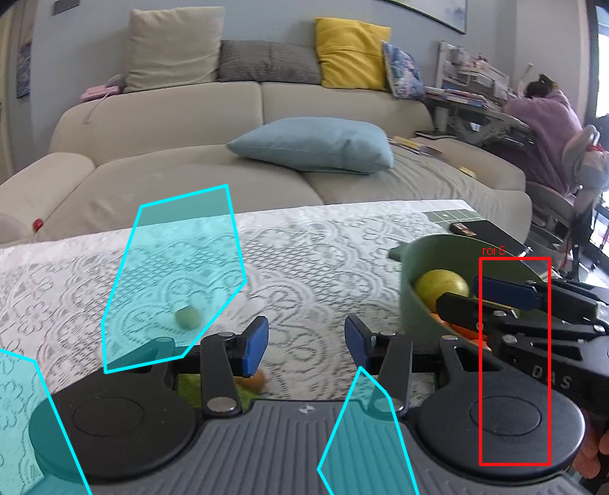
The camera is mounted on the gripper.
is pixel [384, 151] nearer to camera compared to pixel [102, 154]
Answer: Yes.
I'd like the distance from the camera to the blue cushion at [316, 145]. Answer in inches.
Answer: 27.8
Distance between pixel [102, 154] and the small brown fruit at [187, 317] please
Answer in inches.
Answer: 42.5
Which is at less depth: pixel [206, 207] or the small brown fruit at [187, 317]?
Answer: small brown fruit at [187, 317]
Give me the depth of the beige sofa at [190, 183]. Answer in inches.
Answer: 24.4
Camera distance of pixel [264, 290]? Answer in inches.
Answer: 13.4
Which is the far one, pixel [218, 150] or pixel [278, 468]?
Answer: pixel [218, 150]
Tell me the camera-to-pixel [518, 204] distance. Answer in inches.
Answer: 36.0
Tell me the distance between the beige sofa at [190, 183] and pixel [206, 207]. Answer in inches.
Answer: 5.2
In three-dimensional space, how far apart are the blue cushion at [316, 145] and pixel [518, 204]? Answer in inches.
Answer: 34.4
